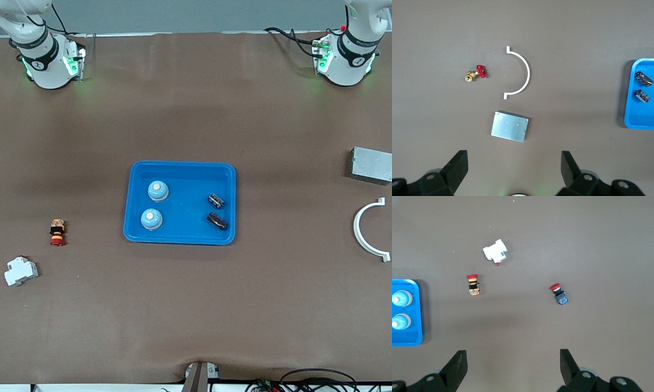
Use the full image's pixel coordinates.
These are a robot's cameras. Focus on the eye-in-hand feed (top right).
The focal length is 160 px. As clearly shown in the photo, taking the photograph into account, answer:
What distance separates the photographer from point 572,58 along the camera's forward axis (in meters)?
0.594

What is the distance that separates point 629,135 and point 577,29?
468 millimetres

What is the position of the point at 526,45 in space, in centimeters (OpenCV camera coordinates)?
(0.6, -20.4, 59.4)

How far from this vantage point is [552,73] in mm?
606

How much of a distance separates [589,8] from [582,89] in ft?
0.956

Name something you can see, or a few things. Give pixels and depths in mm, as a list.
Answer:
- grey box (510, 127): 612 mm

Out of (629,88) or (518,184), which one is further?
(518,184)

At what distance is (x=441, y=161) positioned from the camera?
2.257ft

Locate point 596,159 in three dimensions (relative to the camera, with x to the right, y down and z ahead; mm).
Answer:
(301, 247, 654)

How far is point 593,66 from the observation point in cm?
59.5

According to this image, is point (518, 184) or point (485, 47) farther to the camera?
point (518, 184)

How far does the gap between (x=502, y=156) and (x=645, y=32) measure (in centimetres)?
72.7

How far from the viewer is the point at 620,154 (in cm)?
64.7

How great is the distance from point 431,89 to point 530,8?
0.497 meters

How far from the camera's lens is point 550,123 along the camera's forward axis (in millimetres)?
638

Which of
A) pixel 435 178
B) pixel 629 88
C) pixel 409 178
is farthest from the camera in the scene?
pixel 409 178

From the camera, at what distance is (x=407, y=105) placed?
2.141 ft

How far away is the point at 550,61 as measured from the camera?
59.9 centimetres
